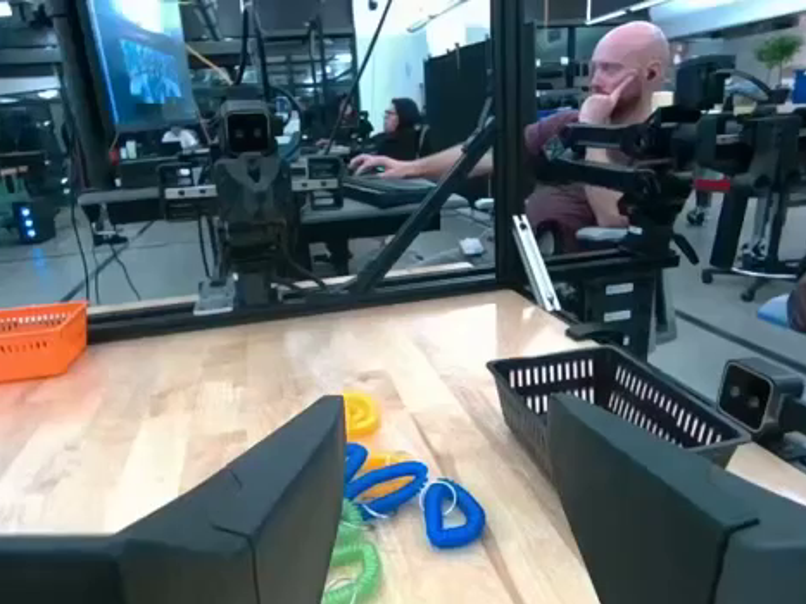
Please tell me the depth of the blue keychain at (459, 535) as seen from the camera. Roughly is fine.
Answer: roughly 33 cm
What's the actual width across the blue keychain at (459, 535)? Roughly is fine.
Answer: roughly 4 cm
